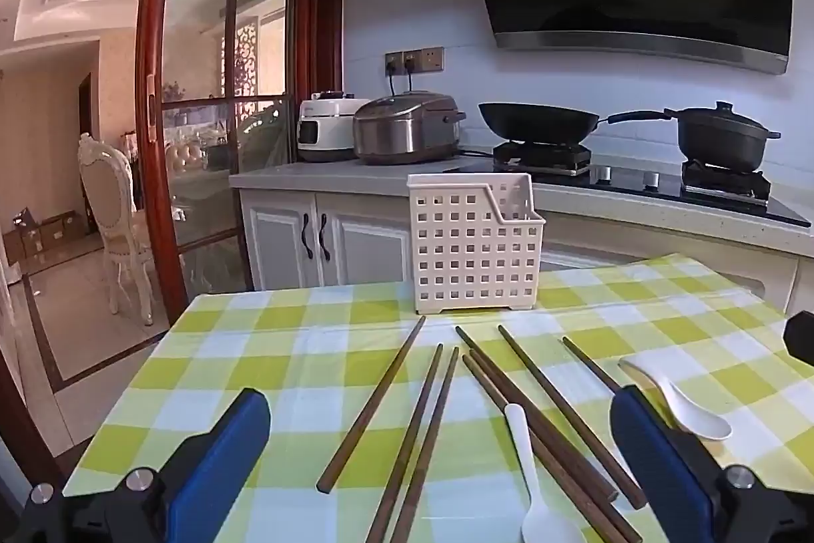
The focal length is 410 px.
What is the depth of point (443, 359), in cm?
38.2
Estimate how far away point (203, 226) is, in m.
1.306
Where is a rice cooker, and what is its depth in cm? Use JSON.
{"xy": [325, 119], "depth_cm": 127.5}
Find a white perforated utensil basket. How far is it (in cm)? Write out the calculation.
Position in the image: (477, 227)
Edge pixels: (412, 244), (542, 238)
Span in the image = sqrt((542 - 412)^2 + (244 - 238)^2) = 130 px
True span ≈ 14.1 cm
Depth = focal length * true span / span in the image = 410 * 14.1 / 130 = 44.5 cm
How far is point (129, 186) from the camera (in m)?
1.655
